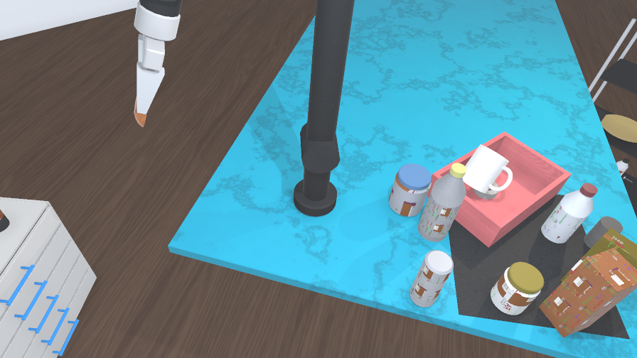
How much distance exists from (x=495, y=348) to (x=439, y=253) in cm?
108.2

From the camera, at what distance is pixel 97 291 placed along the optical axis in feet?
5.393

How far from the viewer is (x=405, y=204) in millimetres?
955

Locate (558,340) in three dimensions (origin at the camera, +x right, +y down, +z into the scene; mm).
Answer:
(470, 317, 795)

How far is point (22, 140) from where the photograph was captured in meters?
2.223

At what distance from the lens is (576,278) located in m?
0.737

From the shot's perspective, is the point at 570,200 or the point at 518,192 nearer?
the point at 570,200

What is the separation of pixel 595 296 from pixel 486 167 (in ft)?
1.169

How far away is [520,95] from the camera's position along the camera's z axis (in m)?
1.399

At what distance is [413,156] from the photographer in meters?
1.144

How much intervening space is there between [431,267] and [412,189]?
0.751 feet

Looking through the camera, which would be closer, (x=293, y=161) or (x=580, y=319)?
(x=580, y=319)

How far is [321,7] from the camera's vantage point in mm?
640

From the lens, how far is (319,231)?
941 millimetres

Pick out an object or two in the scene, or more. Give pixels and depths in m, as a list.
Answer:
- box (590, 292): 0.716 m
- cylinder (601, 230): 0.917 m
- jar (517, 288): 0.767 m
- bottle (443, 204): 0.853 m

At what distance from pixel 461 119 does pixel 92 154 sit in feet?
6.236

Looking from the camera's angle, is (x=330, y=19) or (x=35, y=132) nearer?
(x=330, y=19)

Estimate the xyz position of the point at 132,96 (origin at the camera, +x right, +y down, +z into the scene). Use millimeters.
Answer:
(-1174, -518, 2563)
